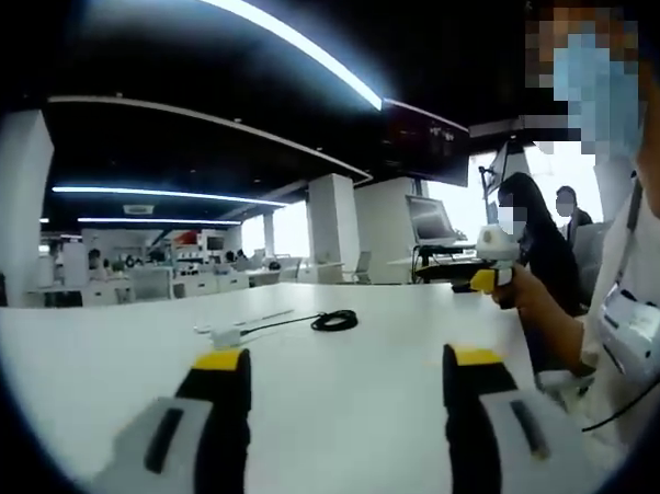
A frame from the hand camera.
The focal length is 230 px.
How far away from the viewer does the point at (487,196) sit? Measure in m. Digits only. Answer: 1.488
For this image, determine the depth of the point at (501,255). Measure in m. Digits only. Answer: 0.307
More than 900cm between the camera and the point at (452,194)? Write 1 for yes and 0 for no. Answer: 0
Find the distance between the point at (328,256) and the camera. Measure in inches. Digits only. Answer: 185.7
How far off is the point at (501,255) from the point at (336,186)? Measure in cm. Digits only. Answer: 458.3
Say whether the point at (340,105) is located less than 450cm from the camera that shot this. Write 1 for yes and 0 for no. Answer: 1
